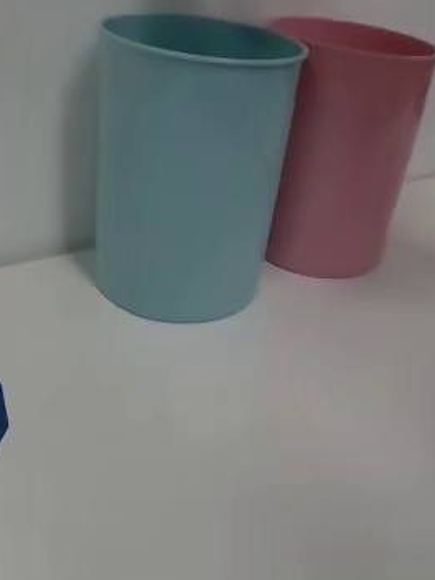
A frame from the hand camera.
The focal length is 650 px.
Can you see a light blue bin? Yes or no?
yes
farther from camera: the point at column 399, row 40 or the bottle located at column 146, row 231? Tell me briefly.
I don't see the bottle anywhere in the frame.
